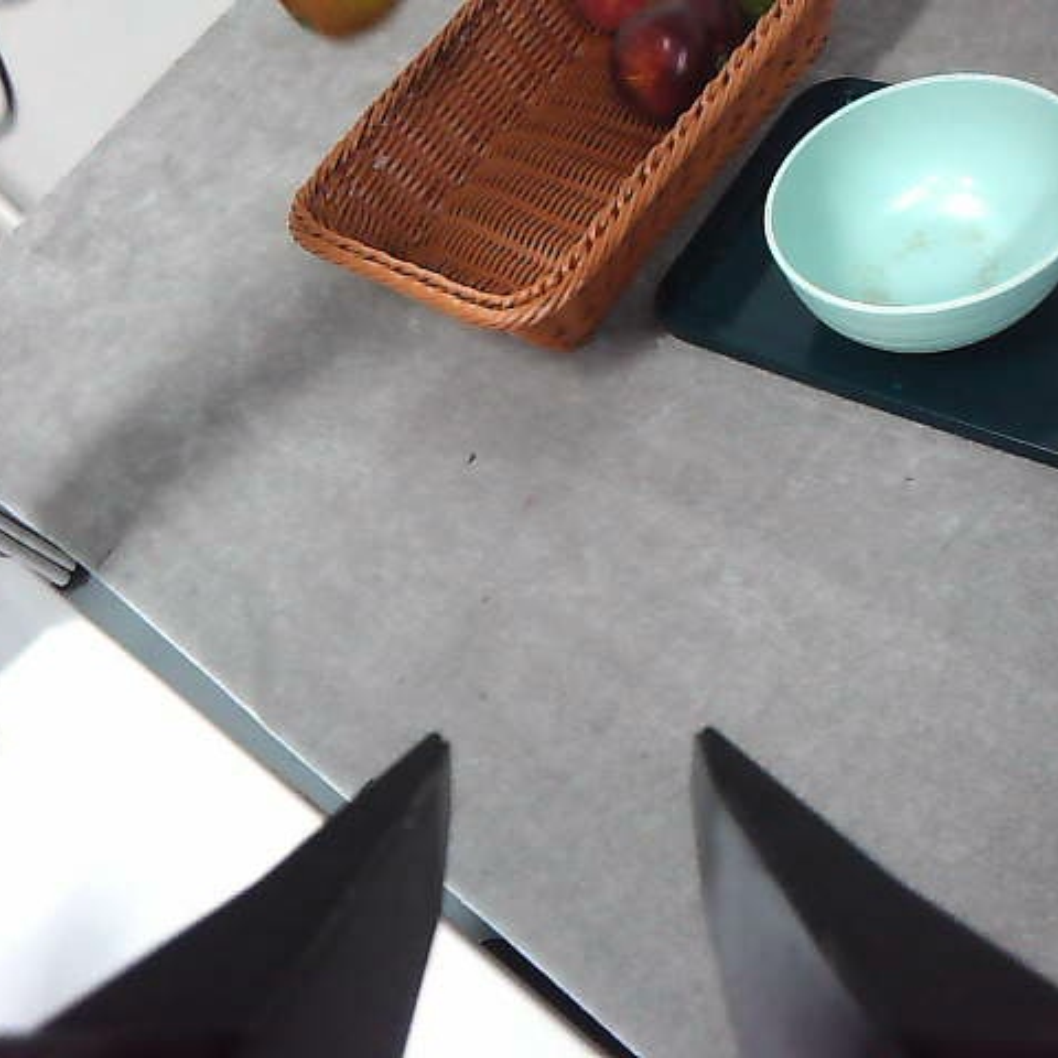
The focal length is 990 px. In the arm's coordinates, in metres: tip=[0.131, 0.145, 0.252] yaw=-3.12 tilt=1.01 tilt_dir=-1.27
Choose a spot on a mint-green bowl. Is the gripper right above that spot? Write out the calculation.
Mint-green bowl: at (929, 214)
Where the gripper would land: (871, 1018)
Error right in the picture ≈ 0.076 m
Error up in the picture ≈ 0.303 m
Picture right, in the arm's axes = (cos(yaw), sin(yaw)) = (cos(-3.12), sin(-3.12)) = (-1.000, -0.022)
Picture up, in the arm's axes = (-sin(yaw), cos(yaw)) = (0.022, -1.000)
Move = error right × picture right + error up × picture up = 0.076 × (-1.000, -0.022) + 0.303 × (0.022, -1.000) = (-0.069, -0.305) m
Goal = tip + move = (0.131, 0.145) + (-0.069, -0.305) = (0.062, -0.160) m
Distance to move = √((-0.069)² + (-0.305)²) = 0.313 m
Lined up (within 0.02 m)? 0.313 ≥ 0.02, so no
